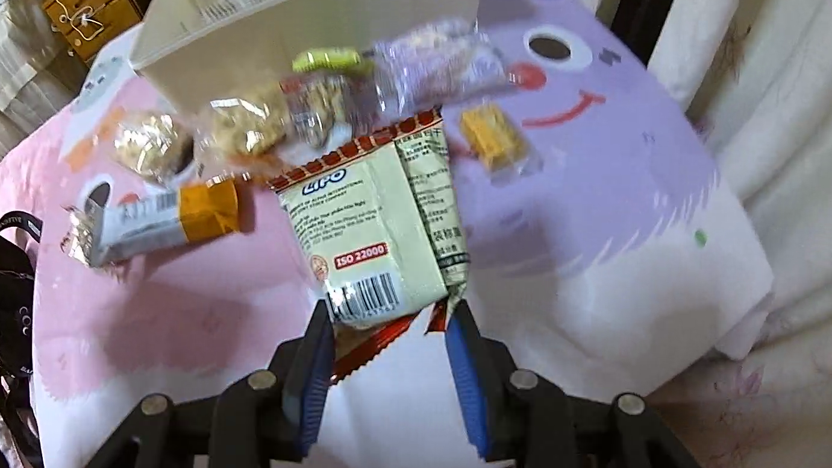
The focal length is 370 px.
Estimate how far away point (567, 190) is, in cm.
22.5
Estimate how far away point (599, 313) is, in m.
0.188
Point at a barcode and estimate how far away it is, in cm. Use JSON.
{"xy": [365, 297], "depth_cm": 10.5}
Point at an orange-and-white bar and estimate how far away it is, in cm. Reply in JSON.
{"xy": [161, 221], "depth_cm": 21.9}
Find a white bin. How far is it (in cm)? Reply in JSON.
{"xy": [329, 21], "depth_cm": 25.8}
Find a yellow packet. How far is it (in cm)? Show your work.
Pixel: (489, 127)
Edge pixels: (477, 106), (520, 175)
Apparent span = sqrt((520 - 477)^2 + (175 - 106)^2) = 81 px
Physical span: about 5.5 cm
Depth = focal length * physical span / apparent span = 370 * 5.5 / 81 = 25.1 cm
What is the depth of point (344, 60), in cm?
23.6
